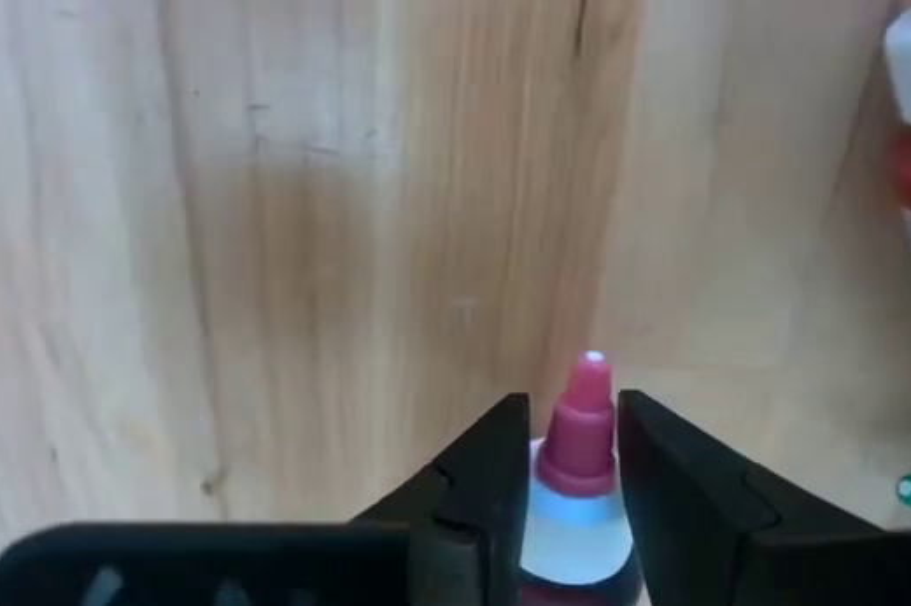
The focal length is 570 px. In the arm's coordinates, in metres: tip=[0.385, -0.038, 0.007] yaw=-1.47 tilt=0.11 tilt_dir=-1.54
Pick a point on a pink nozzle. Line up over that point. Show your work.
Pink nozzle: at (575, 454)
Going straight down, the gripper lands at: (578, 420)
Offset right in the image ≈ -0.002 m
Offset up in the image ≈ -0.002 m
Image right, in the arm's axes = (cos(yaw), sin(yaw)) = (cos(-1.47), sin(-1.47)) = (0.101, -0.995)
Image up, in the arm's axes = (-sin(yaw), cos(yaw)) = (0.995, 0.101)
Move = offset right × image right + offset up × image up = -0.002 × (0.101, -0.995) + (-0.002) × (0.995, 0.101) = (-0.002, 0.002) m
Goal = tip + move = (0.385, -0.038) + (-0.002, 0.002) = (0.383, -0.036) m
Length of the move = √((-0.002)² + 0.002²) = 0.003 m
Already lined up (within 0.02 m)? 0.003 < 0.02, so yes
